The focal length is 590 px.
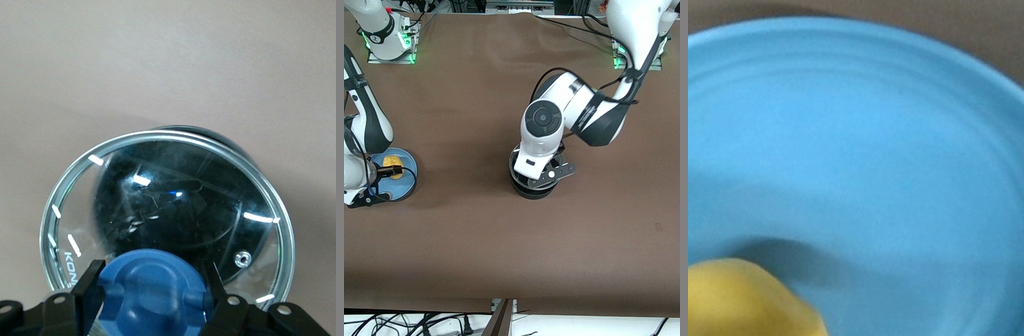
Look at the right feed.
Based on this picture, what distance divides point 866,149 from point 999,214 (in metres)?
0.05

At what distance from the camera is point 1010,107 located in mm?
168

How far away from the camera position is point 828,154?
0.19 m

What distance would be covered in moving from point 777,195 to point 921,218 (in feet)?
0.16

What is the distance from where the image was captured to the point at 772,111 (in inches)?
7.08

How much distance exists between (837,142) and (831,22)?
0.05m

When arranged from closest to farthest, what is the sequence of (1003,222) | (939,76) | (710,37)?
(710,37) → (939,76) → (1003,222)

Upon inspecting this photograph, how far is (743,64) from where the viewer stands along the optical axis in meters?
0.17

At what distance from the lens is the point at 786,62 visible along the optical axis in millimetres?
170

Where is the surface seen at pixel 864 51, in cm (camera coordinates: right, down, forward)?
(0.2, -3.3, 16.6)

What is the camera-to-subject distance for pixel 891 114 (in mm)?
180

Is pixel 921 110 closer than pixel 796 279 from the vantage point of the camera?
Yes

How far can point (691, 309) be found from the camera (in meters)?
0.17

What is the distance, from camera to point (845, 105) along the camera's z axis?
17.9 cm

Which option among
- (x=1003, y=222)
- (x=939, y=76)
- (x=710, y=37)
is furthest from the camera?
(x=1003, y=222)

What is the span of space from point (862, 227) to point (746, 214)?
3.9 centimetres

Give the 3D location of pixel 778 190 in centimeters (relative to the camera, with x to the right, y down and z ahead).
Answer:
(-2.5, 0.7, 19.2)

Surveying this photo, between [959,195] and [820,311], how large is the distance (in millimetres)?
65

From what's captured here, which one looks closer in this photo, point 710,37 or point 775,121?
point 710,37

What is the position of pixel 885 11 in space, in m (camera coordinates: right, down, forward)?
(0.009, -0.047, 0.175)

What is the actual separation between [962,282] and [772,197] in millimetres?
72

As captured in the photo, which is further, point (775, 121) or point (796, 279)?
point (796, 279)

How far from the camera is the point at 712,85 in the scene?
17.4cm
